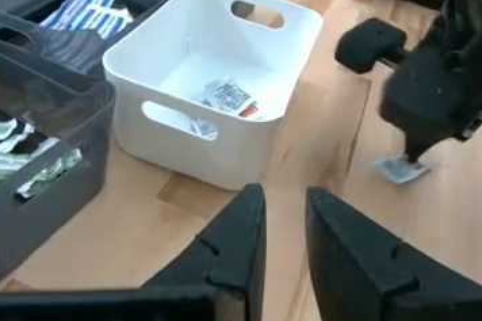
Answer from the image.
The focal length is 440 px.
<question>What lateral offset separates the white bin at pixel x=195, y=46 from the gripper's fingertips? Roughly is fine.</question>
<answer>Close to 61 mm left.</answer>
<question>Along the viewing direction, how far away is the white bin? Roughly is fine.</question>
<answer>It's about 409 mm away.</answer>
